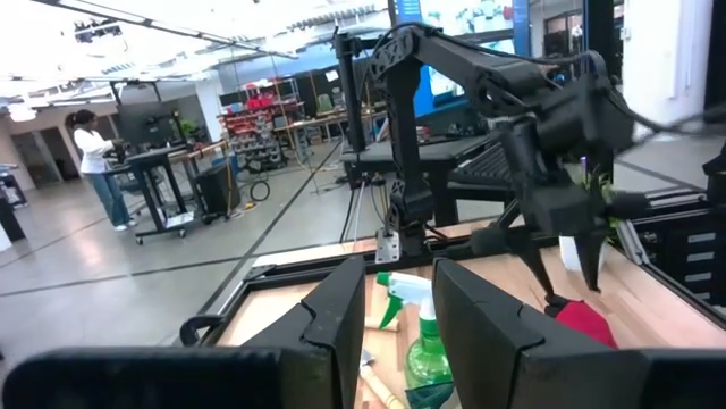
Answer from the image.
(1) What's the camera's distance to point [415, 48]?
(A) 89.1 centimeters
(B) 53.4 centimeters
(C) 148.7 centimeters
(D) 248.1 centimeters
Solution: (B)
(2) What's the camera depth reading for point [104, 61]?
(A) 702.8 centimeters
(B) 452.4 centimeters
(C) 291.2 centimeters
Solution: (B)
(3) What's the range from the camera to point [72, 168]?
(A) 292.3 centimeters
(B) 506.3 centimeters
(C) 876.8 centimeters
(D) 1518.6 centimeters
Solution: (B)
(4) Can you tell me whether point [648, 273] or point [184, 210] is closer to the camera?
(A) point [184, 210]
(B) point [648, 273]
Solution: (B)
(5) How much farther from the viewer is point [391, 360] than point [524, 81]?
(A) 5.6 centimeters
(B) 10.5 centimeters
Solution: (B)
